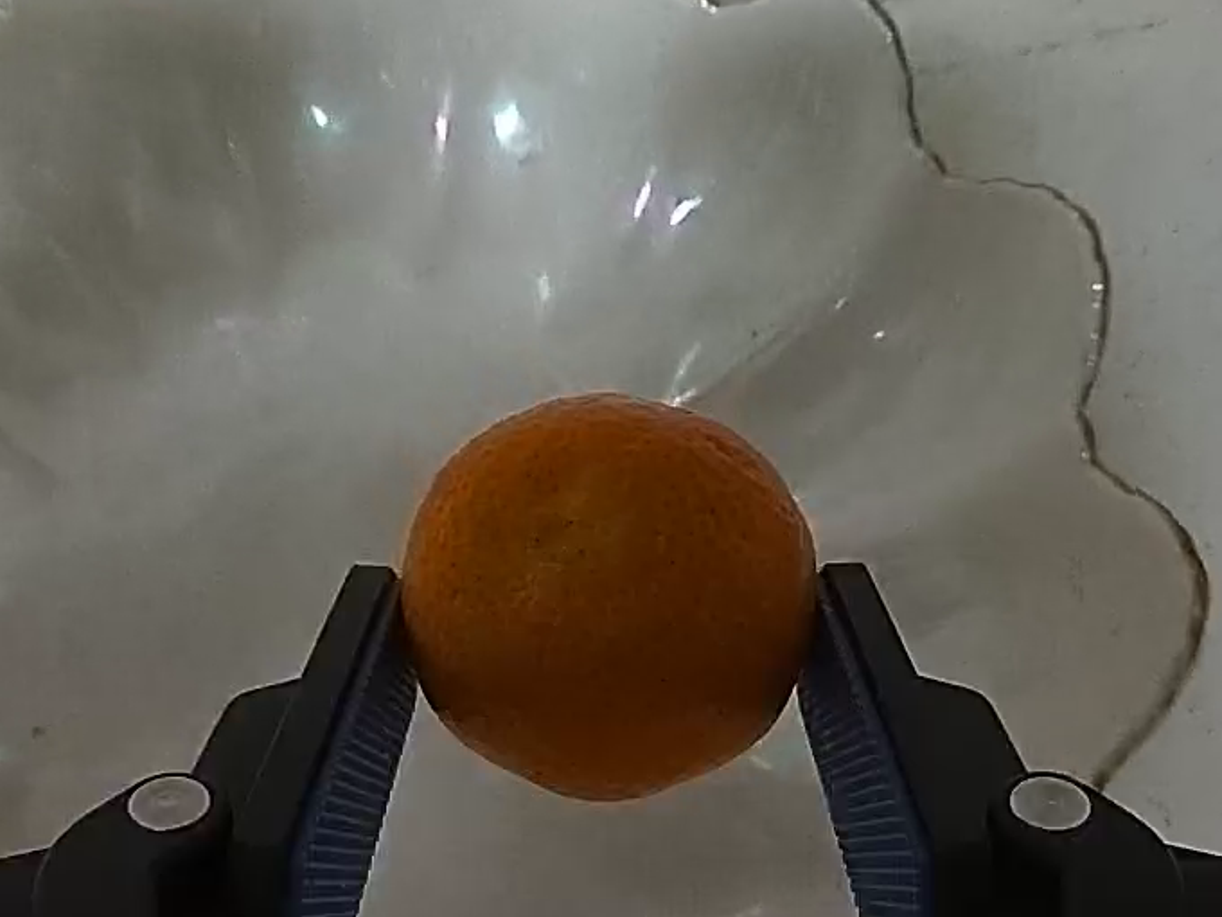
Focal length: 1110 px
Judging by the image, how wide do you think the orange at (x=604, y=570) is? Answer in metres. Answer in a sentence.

A grasp on the orange at (x=604, y=570) requires a jaw opening of about 0.041 metres.

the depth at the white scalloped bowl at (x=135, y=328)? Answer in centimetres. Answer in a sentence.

Relative to the camera, the white scalloped bowl at (x=135, y=328) sits at a depth of 24.2 centimetres.

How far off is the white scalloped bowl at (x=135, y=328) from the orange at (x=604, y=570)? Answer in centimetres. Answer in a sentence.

The orange at (x=604, y=570) and the white scalloped bowl at (x=135, y=328) sit about 17.8 centimetres from each other.

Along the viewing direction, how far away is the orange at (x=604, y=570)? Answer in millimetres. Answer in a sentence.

From where the picture was taken, the orange at (x=604, y=570) is about 103 millimetres away.

